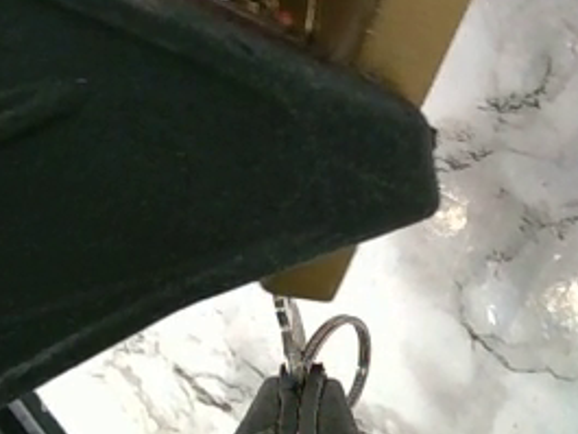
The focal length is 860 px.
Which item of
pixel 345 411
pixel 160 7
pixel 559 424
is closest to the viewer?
pixel 160 7

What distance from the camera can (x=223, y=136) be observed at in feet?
0.254

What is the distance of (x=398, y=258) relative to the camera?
23.3 cm

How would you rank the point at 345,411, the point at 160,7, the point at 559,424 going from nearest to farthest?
1. the point at 160,7
2. the point at 345,411
3. the point at 559,424

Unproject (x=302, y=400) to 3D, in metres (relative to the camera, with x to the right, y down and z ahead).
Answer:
(0.002, 0.028, 0.129)

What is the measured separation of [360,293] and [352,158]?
0.165 metres

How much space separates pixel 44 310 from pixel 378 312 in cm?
16.4

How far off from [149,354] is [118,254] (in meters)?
0.235

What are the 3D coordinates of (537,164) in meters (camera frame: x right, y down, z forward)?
(0.060, -0.012, 0.205)

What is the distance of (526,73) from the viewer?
0.207 m

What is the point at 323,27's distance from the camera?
87 mm

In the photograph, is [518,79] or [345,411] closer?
[345,411]

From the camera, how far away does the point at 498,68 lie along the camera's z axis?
0.696 ft

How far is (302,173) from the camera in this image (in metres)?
0.081

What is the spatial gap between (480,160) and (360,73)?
0.140 m

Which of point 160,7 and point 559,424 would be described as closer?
point 160,7

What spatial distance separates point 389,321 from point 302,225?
157 mm

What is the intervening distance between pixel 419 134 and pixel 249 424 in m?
0.053

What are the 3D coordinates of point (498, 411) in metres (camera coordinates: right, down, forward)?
(0.053, 0.049, 0.212)

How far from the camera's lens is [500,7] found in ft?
0.695

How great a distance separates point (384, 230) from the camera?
0.087m

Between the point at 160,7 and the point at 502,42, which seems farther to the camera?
the point at 502,42

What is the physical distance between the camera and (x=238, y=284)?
8.6cm
